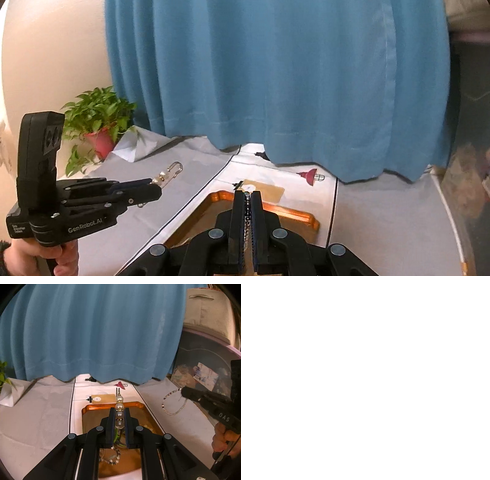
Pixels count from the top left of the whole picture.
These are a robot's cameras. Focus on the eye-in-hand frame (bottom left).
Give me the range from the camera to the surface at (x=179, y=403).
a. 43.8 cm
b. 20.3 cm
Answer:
a. 43.8 cm
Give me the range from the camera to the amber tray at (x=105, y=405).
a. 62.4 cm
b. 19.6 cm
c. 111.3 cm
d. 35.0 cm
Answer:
d. 35.0 cm
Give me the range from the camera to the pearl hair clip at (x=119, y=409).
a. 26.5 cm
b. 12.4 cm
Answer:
b. 12.4 cm
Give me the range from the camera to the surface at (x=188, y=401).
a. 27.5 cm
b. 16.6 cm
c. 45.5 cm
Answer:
c. 45.5 cm
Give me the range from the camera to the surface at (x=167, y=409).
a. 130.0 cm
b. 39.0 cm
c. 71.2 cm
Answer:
b. 39.0 cm
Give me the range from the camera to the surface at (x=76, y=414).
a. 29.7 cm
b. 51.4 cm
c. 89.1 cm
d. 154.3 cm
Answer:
a. 29.7 cm
